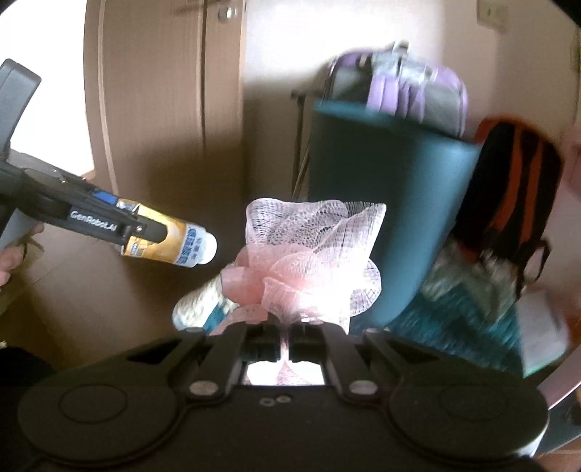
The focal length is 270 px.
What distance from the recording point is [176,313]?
0.523m

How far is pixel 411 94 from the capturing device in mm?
416

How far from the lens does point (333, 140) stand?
1.008ft

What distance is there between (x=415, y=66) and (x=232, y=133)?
0.586 metres

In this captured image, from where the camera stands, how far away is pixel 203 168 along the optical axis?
0.902 metres

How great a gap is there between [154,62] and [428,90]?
859mm

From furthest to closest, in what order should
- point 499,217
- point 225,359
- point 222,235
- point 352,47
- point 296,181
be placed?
point 222,235 → point 296,181 → point 352,47 → point 499,217 → point 225,359

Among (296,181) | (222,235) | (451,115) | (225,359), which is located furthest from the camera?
(222,235)

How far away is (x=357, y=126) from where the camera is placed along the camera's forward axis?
274 mm

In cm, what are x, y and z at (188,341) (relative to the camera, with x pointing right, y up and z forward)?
(-3.1, -3.0, 8.0)

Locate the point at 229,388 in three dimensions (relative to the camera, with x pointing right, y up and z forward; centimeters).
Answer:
(-1.3, -3.4, 5.8)

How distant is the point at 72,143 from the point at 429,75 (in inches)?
66.99

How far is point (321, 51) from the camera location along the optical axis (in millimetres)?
625

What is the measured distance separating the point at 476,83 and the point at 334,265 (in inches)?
28.49

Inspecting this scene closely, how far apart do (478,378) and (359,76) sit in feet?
1.850

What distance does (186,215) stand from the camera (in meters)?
1.045

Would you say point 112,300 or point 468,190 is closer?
point 468,190

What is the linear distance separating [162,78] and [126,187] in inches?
21.15

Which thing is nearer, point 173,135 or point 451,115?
point 451,115

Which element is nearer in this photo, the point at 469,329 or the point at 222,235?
the point at 469,329

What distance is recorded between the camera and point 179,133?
0.843 m

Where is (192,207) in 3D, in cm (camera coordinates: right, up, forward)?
(-36.5, 16.4, 101.4)

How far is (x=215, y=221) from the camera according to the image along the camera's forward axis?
3.365ft
